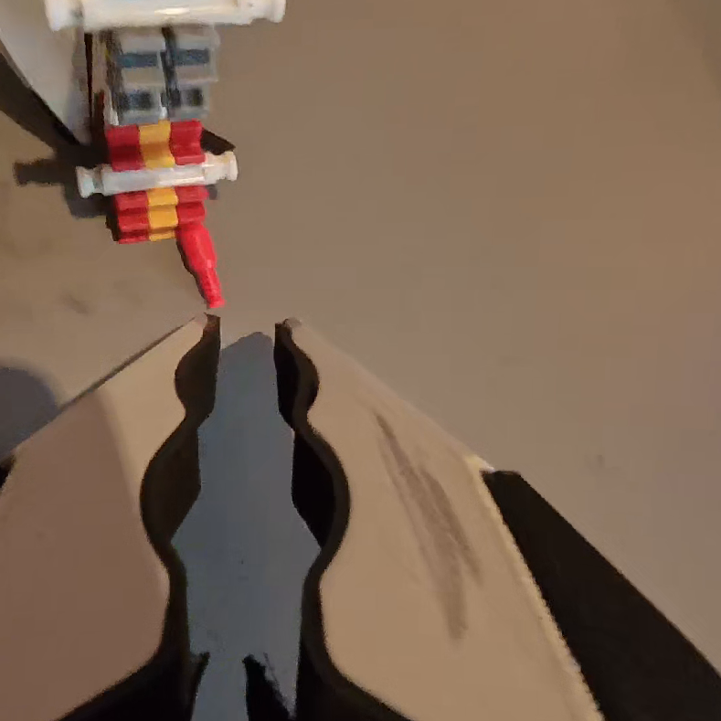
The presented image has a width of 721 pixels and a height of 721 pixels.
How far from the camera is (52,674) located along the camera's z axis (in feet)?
0.21

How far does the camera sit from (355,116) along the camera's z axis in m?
0.19

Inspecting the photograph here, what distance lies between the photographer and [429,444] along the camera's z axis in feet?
0.34

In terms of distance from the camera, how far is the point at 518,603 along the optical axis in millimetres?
79

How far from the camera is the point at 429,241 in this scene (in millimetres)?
187

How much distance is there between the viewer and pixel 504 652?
0.07 meters

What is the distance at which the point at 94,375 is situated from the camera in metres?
0.15

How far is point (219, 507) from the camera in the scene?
0.515 ft

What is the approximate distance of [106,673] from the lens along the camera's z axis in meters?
0.07
